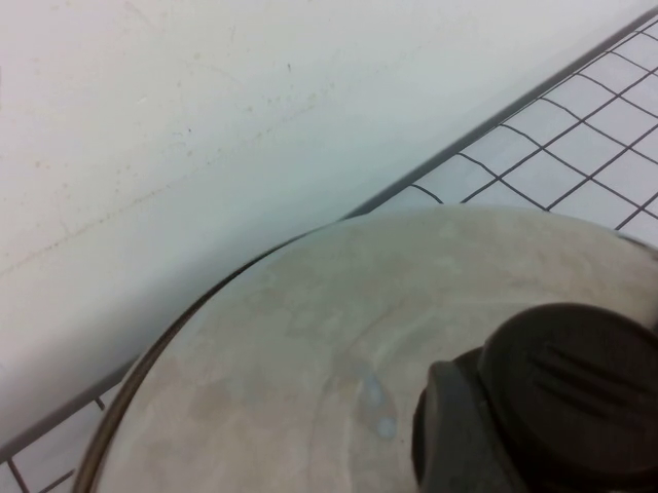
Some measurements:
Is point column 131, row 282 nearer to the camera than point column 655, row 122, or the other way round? point column 131, row 282
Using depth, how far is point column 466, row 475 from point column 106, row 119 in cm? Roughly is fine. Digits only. 25
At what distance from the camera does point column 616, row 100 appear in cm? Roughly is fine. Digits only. 58
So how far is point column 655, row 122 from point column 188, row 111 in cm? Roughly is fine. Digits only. 45
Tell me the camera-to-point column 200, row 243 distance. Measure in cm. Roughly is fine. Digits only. 37
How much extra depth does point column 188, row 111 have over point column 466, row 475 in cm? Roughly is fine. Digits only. 23
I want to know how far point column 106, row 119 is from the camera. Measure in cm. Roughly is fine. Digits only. 28
